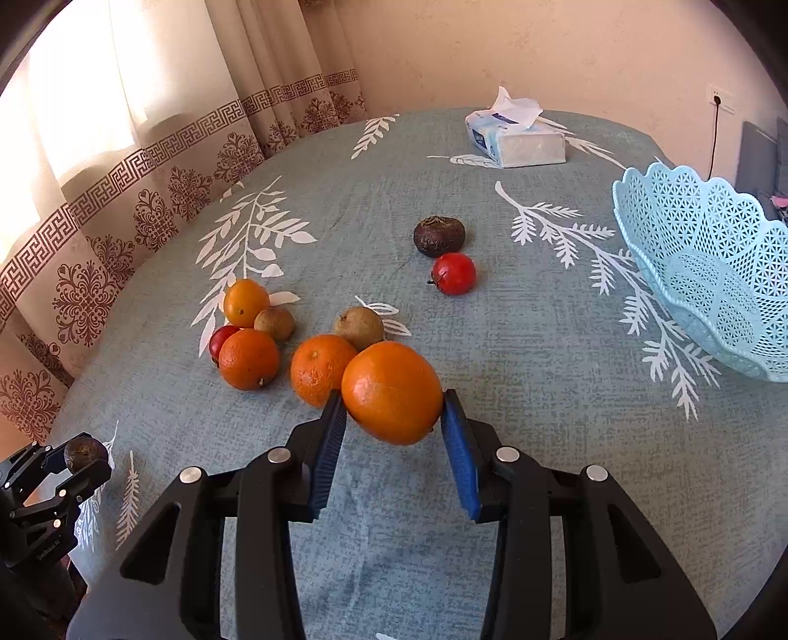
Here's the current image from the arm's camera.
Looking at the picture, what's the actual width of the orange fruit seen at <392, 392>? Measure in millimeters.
about 40 mm
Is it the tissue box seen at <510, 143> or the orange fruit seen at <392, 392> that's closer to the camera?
the orange fruit
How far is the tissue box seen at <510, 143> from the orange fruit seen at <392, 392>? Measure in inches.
about 12.4 in
